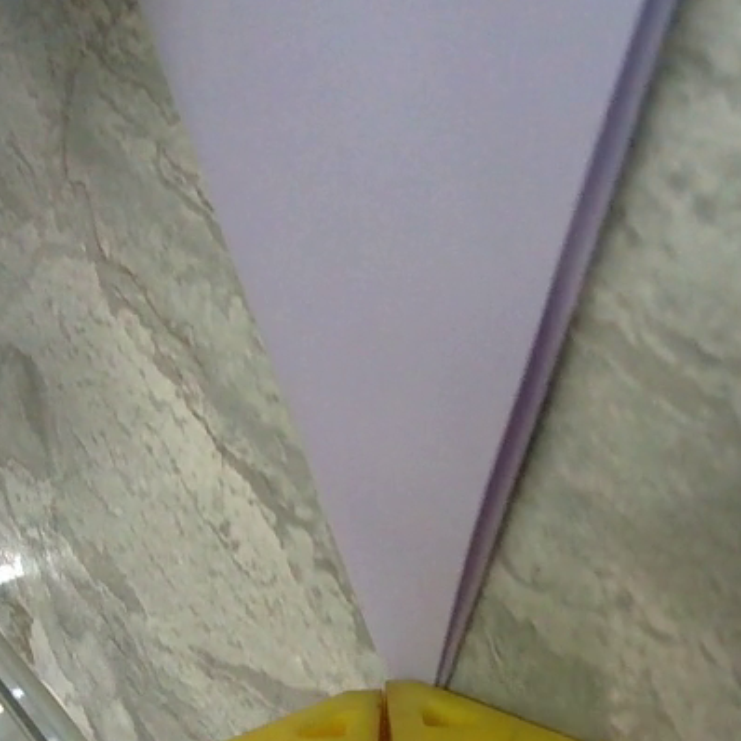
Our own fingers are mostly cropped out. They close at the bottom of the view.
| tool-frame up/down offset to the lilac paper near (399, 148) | 3 in up |
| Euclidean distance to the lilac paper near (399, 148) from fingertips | 3 in |
